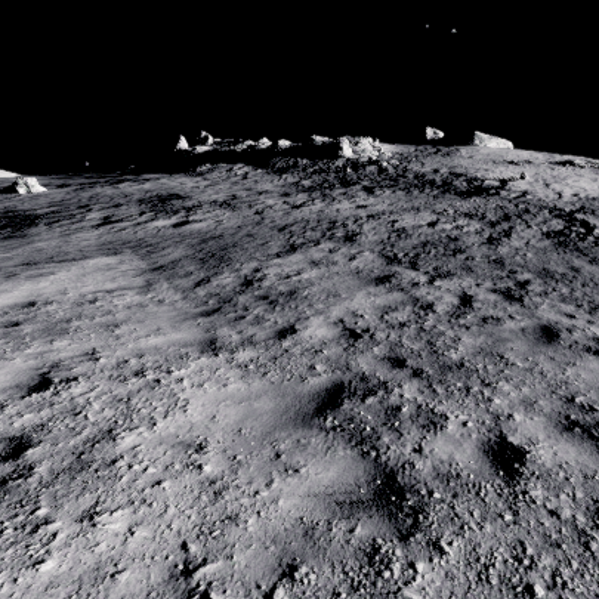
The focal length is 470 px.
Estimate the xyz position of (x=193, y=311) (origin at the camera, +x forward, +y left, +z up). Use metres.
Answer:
(9.05, 1.90, -0.17)

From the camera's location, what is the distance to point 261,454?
4.29 metres

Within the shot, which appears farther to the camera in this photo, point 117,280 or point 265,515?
point 117,280

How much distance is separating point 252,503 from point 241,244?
11.5m

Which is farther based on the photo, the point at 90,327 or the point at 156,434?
the point at 90,327

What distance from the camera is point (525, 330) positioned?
7.39 meters

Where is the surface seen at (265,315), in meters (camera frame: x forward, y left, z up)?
(8.56, 0.56, -0.24)

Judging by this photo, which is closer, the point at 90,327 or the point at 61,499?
the point at 61,499

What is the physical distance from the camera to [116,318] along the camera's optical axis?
8355 mm

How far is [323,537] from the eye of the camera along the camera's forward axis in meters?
3.29

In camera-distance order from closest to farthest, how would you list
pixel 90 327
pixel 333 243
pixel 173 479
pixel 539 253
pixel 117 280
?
1. pixel 173 479
2. pixel 90 327
3. pixel 117 280
4. pixel 539 253
5. pixel 333 243

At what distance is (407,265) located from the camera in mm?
12092

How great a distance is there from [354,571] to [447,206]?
64.9ft

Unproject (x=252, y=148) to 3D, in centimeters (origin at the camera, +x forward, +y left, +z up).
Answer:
(5727, 558, 1862)

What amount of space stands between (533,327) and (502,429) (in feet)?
12.0

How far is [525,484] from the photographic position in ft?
12.2

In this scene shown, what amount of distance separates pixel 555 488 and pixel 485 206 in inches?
752

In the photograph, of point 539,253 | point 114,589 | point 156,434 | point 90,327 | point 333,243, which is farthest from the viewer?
point 333,243

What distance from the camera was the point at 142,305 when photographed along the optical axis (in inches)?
370

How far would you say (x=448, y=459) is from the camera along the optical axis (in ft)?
13.4

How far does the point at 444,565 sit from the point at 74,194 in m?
31.7

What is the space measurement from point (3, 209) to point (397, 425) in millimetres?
25466

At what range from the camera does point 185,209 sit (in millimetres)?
22257
